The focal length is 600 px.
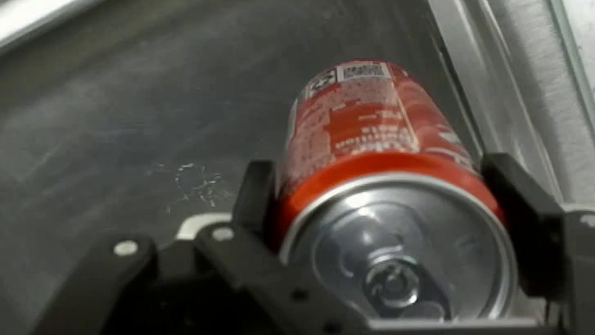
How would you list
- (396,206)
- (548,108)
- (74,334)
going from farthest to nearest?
(548,108) > (396,206) > (74,334)

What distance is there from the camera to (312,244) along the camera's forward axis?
13.2 cm

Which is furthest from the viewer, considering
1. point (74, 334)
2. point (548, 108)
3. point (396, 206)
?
point (548, 108)

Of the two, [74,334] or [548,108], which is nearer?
[74,334]

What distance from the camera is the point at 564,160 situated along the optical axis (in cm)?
29.8

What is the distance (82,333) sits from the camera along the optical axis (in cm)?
9.4

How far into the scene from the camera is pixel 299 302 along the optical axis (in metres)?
0.096

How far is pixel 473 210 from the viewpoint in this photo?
0.131m

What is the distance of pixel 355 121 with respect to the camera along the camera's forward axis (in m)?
0.150

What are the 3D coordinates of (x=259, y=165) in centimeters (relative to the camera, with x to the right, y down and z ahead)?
(-1.0, -0.1, 15.9)

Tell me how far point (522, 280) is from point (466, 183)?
0.031 meters

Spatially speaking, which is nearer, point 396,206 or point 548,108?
point 396,206

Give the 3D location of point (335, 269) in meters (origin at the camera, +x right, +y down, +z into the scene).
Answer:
(0.008, 0.022, 0.134)

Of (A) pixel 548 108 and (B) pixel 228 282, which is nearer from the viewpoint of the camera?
(B) pixel 228 282

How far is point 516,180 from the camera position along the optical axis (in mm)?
151

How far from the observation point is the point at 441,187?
128mm

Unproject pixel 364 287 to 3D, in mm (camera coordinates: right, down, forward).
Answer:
(14, 26, 133)

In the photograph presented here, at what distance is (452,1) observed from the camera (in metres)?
0.255

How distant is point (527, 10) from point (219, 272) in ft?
0.664

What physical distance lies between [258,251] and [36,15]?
0.185 m

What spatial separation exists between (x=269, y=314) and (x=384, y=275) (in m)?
0.044

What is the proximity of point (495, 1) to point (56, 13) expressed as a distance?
0.614 ft

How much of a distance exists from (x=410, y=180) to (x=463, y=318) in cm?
3.6
